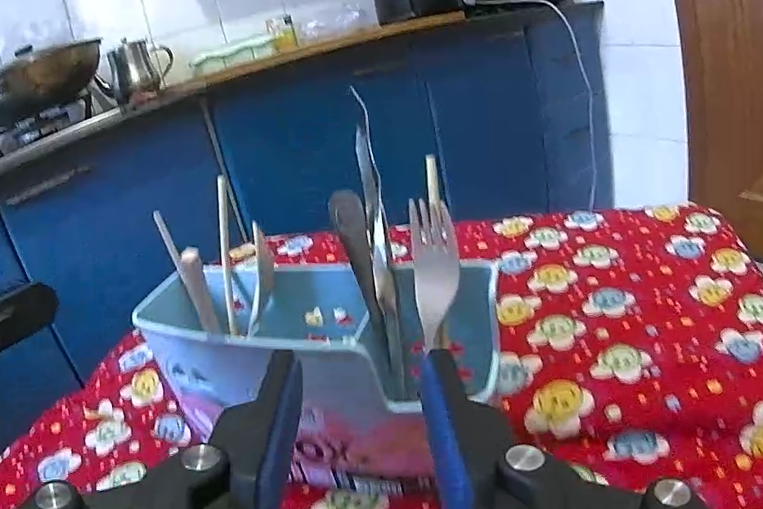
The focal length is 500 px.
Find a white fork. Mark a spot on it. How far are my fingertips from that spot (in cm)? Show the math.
Where the fingertips would meet: pixel (363, 375), depth ~ 12.9 cm
White fork: pixel (436, 261), depth ~ 23.3 cm
Forward = object depth - fingertip depth = 23.3 - 12.9 = 10.4 cm
Right of the fingertips ~ 3.5 cm
Down from the fingertips ~ -2.5 cm
Straight-line distance = sqrt(forward**2 + right**2 + down**2) = sqrt(10.4**2 + 3.5**2 + (-2.5)**2) = 11.3 cm
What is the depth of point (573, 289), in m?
0.369
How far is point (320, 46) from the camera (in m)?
0.857
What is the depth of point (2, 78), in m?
0.684
